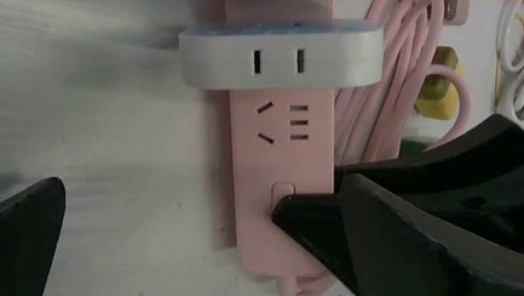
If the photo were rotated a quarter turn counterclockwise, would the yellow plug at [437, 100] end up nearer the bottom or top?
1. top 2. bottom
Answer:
1
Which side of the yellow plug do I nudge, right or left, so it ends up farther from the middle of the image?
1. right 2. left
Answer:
2
